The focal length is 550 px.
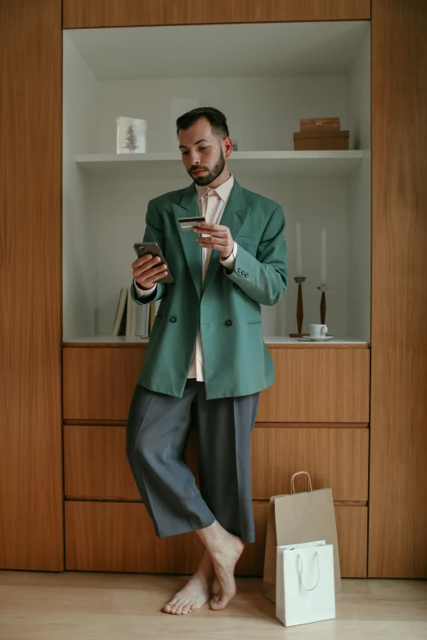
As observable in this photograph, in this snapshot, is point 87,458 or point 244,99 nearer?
point 87,458

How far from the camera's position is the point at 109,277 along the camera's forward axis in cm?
252

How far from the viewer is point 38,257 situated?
2.03m

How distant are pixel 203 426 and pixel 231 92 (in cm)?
152

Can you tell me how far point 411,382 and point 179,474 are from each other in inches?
34.5

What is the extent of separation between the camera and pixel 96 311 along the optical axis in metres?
2.51

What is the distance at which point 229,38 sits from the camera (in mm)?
2086

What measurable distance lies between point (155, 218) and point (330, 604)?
1381 mm

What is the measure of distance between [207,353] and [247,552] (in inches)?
31.7

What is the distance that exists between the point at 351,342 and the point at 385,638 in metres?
0.94

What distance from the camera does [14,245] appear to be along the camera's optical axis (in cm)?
203

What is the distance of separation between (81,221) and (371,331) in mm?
1244

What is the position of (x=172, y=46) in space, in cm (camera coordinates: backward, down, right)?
(-215, -107, -16)

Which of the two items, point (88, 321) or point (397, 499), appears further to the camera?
point (88, 321)

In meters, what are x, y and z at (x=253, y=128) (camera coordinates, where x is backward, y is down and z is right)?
(-2.48, -0.86, 0.18)

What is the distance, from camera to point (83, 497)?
2.05m

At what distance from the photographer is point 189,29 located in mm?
2018

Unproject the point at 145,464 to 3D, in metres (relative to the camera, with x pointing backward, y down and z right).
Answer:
(-1.77, 0.46, -0.22)

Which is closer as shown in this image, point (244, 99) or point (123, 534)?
point (123, 534)

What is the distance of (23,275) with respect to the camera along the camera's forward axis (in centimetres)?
204

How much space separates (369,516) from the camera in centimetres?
199
